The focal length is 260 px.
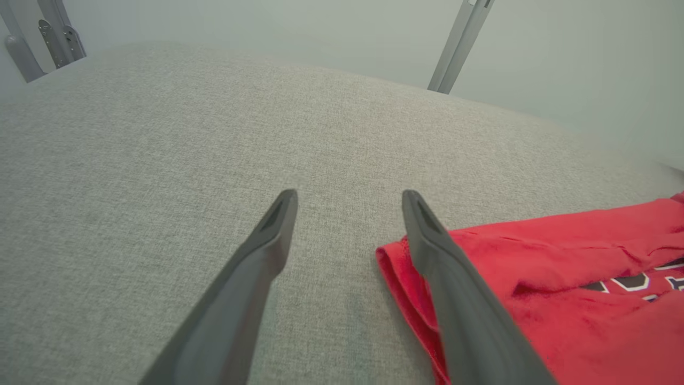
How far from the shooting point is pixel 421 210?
0.320 feet

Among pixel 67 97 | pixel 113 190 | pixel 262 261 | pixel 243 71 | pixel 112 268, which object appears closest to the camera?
pixel 262 261

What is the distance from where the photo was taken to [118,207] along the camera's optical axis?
0.503 ft

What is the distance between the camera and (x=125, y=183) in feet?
0.54

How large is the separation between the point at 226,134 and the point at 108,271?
0.12m

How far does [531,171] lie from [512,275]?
155 mm

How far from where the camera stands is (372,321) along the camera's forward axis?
139 mm

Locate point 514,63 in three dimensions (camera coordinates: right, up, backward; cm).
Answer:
(44.5, 31.6, -65.8)

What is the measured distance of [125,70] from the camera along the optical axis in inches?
10.31

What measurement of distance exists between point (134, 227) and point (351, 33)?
2.007 ft

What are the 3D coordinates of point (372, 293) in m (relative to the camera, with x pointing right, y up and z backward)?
(0.018, -0.062, -0.149)

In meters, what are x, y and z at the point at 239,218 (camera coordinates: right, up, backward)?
(-0.064, -0.021, -0.163)

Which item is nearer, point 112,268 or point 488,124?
point 112,268

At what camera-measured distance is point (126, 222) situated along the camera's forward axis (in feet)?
0.49

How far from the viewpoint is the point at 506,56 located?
0.64 m

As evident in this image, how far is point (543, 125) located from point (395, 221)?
1.062 ft

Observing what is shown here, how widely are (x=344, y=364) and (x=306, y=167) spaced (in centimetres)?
13.2

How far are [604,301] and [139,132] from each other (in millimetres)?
352

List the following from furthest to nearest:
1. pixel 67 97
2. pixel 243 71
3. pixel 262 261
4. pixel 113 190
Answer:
pixel 243 71, pixel 67 97, pixel 113 190, pixel 262 261

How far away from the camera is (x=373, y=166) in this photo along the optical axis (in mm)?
220

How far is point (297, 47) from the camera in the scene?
2.057 feet

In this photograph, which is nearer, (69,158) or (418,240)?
(418,240)

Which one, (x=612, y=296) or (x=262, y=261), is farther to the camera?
(x=612, y=296)
